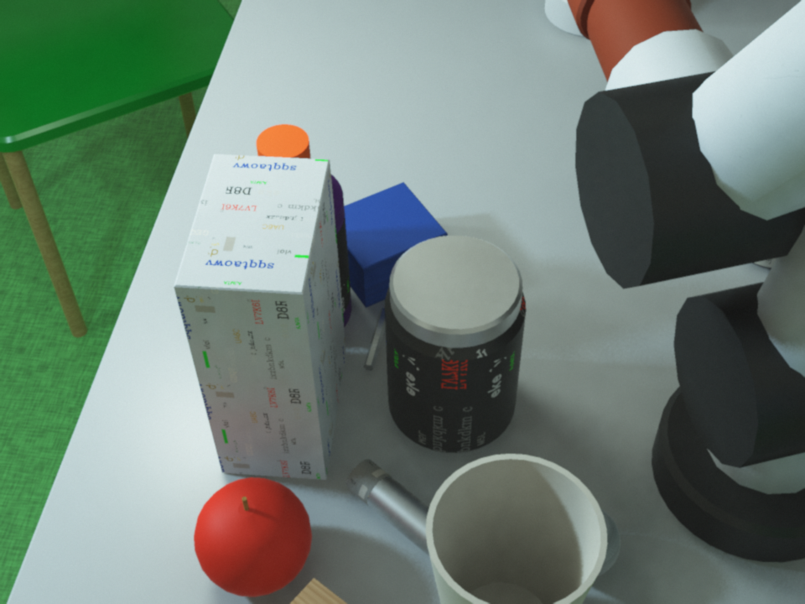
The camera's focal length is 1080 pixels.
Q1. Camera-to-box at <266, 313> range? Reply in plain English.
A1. Its depth is about 52.3 centimeters.

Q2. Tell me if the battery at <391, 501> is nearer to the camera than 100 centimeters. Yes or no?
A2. Yes.

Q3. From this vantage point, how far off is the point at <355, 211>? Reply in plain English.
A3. The point at <355, 211> sits about 72.7 centimeters away.

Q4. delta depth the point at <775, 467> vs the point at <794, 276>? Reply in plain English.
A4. 9.2 centimeters more distance.

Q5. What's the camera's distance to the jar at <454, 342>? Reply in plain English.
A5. 56.7 centimeters, roughly.

